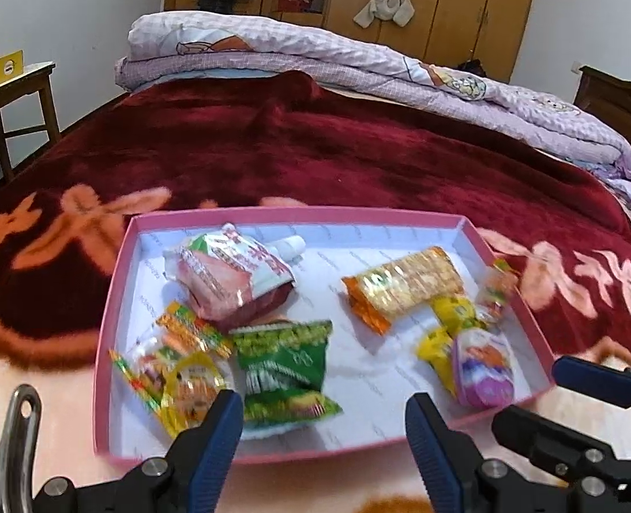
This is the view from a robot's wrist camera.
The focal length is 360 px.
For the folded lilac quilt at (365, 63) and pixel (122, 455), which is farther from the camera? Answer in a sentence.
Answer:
That would be the folded lilac quilt at (365, 63).
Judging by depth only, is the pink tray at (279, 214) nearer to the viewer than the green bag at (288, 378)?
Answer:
no
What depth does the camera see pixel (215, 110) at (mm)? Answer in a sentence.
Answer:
That's 575 millimeters.
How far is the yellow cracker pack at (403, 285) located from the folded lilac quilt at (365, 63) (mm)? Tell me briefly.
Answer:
roughly 893 millimeters
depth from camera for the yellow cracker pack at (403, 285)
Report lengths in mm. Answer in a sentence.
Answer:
The yellow cracker pack at (403, 285) sits about 234 millimeters away.
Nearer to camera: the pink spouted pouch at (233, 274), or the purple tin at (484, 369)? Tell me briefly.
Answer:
Closer: the purple tin
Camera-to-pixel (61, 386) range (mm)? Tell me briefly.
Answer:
Close to 164 millimeters.
